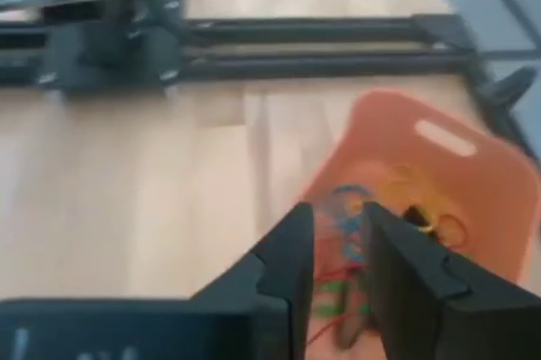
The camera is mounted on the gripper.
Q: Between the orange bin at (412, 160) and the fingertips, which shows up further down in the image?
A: In the image, the fingertips appear further down.
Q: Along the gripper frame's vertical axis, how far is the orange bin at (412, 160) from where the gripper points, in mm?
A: The gripper's vertical error to the orange bin at (412, 160), expressed in its own frame, is 60 mm down.
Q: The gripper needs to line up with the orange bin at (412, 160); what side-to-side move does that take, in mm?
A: The lateral offset of the orange bin at (412, 160) from the gripper fingertips is 90 mm to the right.
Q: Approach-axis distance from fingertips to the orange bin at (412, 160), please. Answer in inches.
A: The forward distance from the fingertips along the gripper's axis to the orange bin at (412, 160) is 8.4 in.
